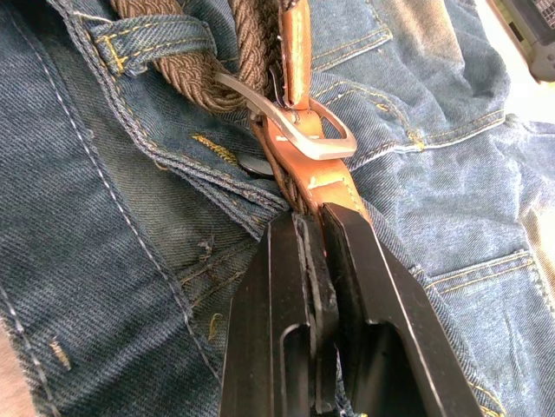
Question: Between the surface at (x=28, y=377) and the surface at (x=155, y=107), which is at greater depth?
Answer: Farther: the surface at (x=155, y=107)

Question: is the surface at (x=61, y=241) further away than 20 centimeters from cam
Answer: nope

Question: Measure how far the surface at (x=61, y=241) and the surface at (x=28, y=377) are from each other. I need it in centimeters. No need to be exact.
Answer: Roughly 3 centimeters in a straight line.

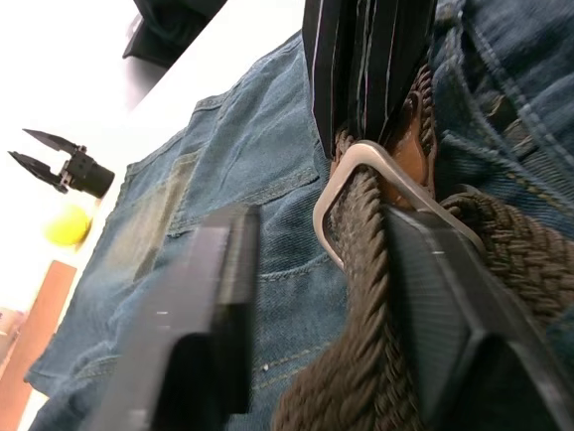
Question: Between the surface at (x=514, y=176) and the surface at (x=397, y=302), which is at greater depth?
Answer: Farther: the surface at (x=514, y=176)

Question: is the surface at (x=168, y=206) further away than 75 centimeters from cam
Answer: nope

Question: Measure how far the surface at (x=397, y=302) and the surface at (x=569, y=154) are from each other. I need it in centimeters. No need to be exact.
Answer: Roughly 8 centimeters in a straight line.

